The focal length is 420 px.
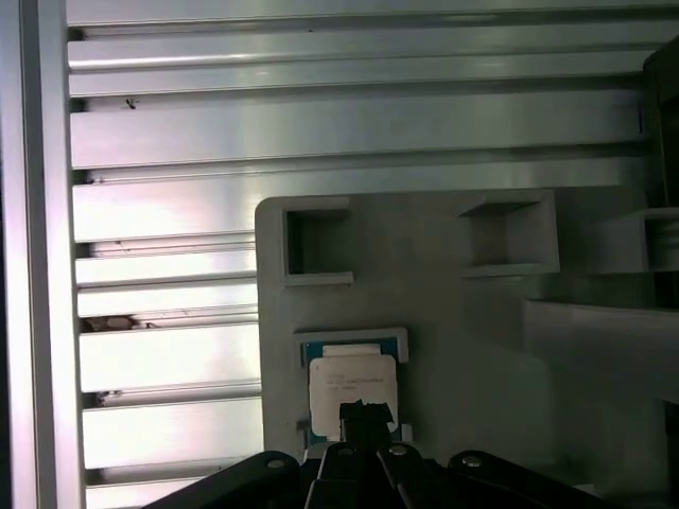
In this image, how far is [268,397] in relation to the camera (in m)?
0.216

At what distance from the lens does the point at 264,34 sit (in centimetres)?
23.3

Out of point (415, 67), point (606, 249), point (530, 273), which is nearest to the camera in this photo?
point (530, 273)

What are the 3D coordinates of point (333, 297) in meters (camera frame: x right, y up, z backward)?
(-0.003, -0.020, -0.220)

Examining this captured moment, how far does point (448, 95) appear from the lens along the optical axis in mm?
236

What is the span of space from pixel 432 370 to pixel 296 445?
3.13 inches

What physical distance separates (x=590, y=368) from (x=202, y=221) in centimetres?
19.8

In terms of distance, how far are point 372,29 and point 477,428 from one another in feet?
0.746

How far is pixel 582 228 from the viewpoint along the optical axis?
0.228 meters

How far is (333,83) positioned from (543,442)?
0.227 meters

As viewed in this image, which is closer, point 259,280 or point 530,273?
point 530,273

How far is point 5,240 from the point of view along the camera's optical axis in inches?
8.62

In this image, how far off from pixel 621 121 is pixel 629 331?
150 mm

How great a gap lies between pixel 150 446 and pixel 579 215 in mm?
263

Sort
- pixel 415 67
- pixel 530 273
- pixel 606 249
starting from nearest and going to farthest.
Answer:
pixel 530 273 < pixel 606 249 < pixel 415 67

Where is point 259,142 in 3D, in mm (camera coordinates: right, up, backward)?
(-44, 64, -229)

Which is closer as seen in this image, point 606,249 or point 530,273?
point 530,273

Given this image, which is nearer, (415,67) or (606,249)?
(606,249)

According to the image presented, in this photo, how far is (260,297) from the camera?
219mm

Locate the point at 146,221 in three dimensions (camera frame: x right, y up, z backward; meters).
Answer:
(-0.104, 0.021, -0.225)

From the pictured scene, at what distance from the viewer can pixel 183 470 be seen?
222 millimetres

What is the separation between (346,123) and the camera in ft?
0.761

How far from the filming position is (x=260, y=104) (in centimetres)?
23.1
